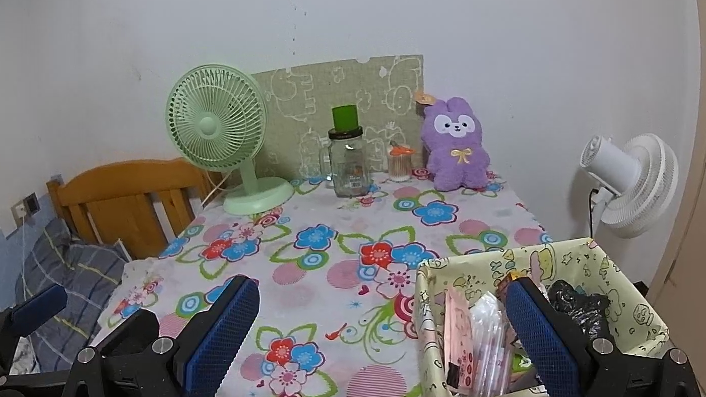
Question: Dragging both straight at the camera, does the white fan located at <637, 176> reach it before the pink packet located at <458, 335>?
Answer: no

Question: Suppose the image is cut in two down the middle and only the left piece is saved. Is the white fan located at <637, 176> in the saved piece?
Answer: no

Question: In this photo, which edge of the white fan located at <637, 176> faces toward the pink packet located at <458, 335>: left or right?
Answer: left

